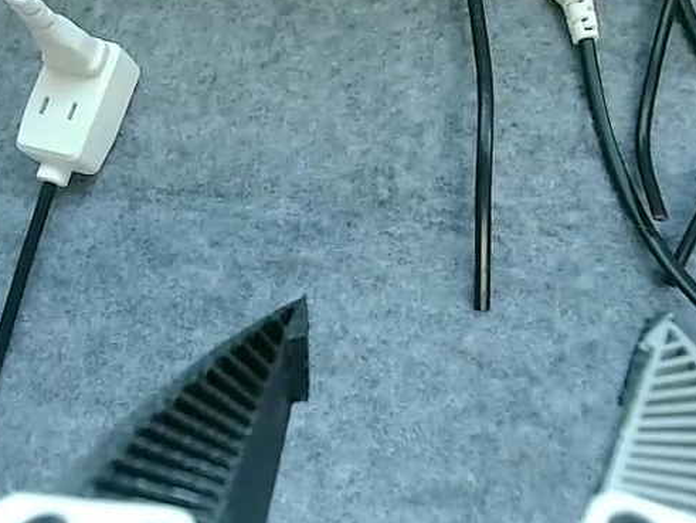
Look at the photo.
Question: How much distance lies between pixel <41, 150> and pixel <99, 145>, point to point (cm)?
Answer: Approx. 2.0 centimetres.

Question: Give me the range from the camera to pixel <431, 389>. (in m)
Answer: Approx. 0.210 metres.

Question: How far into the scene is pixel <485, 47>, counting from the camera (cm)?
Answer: Approx. 22.4 centimetres.

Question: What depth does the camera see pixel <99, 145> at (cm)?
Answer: Approx. 23.6 centimetres.

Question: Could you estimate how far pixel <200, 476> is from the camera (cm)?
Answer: Approx. 8.9 centimetres.

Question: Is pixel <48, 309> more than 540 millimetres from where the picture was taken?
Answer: No.

